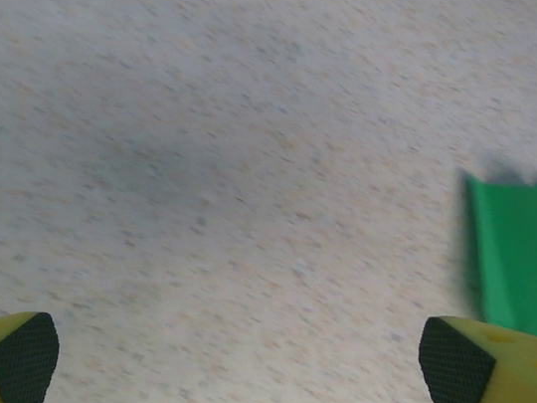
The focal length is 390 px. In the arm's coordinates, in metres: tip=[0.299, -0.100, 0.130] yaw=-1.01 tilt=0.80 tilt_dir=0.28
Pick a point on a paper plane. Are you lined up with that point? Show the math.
Paper plane: pixel (512, 253)
Going straight down, the gripper lands at: (175, 319)
Gap right in the picture ≈ 0.233 m
Gap up in the picture ≈ 0.044 m
Picture right, in the arm's axes = (cos(yaw), sin(yaw)) = (cos(-1.01), sin(-1.01)) = (0.532, -0.847)
Picture up, in the arm's axes = (-sin(yaw), cos(yaw)) = (0.847, 0.532)
Move = gap right × picture right + gap up × picture up = 0.233 × (0.532, -0.847) + 0.044 × (0.847, 0.532) = (0.161, -0.174) m
Target = tip + move = (0.299, -0.100) + (0.161, -0.174) = (0.460, -0.274) m
Length of the move = √(0.161² + (-0.174)²) = 0.237 m
Lined up (within 0.02 m)? 0.237 ≥ 0.02, so no
